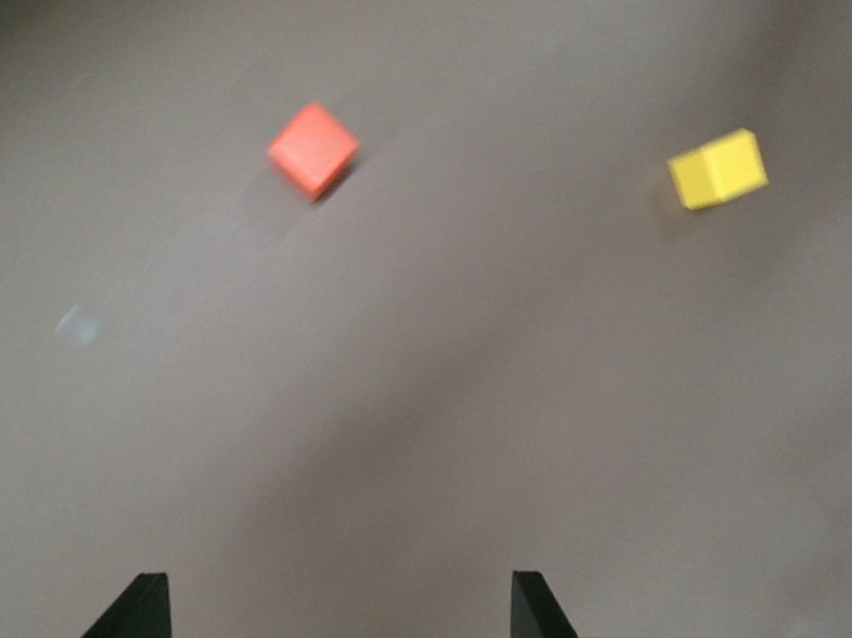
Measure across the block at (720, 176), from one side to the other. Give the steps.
Physical size ~ 5.3 cm
Opposite edges: (708, 143), (730, 199)
Size in pixels = sqrt((730 - 708)**2 + (199 - 143)**2) = 60 px
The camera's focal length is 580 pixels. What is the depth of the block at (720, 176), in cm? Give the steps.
Distance = focal length * physical size / size in pixels = 580 * 5.3 / 60 = 51.2 cm
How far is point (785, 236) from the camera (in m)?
0.576
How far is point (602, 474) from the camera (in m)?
0.563
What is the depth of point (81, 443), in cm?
48.4
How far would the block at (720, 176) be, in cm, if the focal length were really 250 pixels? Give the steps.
Distance = focal length * physical size / size in pixels = 250 * 5.3 / 60 = 22.1 cm
